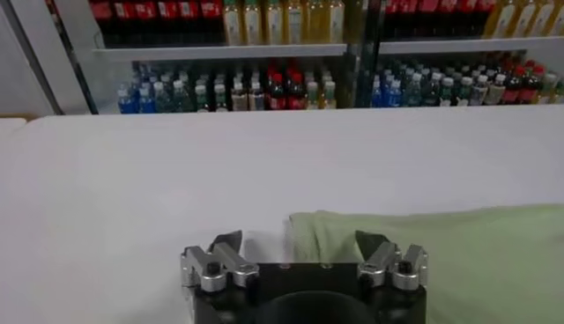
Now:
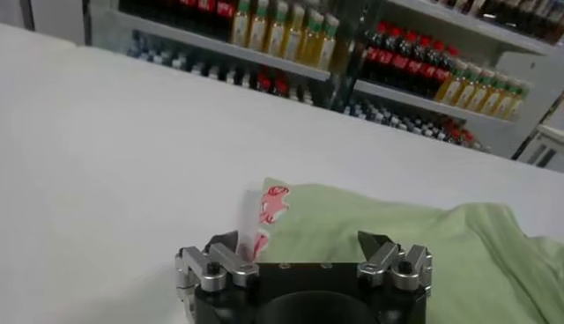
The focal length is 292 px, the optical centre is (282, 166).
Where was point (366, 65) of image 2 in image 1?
[387, 22]
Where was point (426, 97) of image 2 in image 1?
[472, 36]
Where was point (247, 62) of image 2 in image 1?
[251, 59]
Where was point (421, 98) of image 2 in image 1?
[465, 40]
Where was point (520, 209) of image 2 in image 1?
out of view
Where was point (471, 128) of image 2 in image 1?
[537, 56]
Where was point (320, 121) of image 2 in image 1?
[346, 132]
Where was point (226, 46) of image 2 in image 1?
[224, 49]
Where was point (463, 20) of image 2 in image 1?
out of view
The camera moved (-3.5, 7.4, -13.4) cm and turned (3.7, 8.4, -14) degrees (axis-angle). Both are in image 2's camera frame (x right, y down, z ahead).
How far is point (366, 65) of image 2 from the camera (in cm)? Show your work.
In image 1: (387, 22)
Lens distortion: small
Without the rotation = (387, 22) rotated by (-3.7, -8.4, 14) degrees = (366, 73)
Shift in y = 73 - 65 = 8 px, too small to triangulate
Depth by eye: about 124.3 cm
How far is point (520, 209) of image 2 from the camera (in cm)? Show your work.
In image 1: out of view, so can't triangulate
Depth by eye: about 45.7 cm
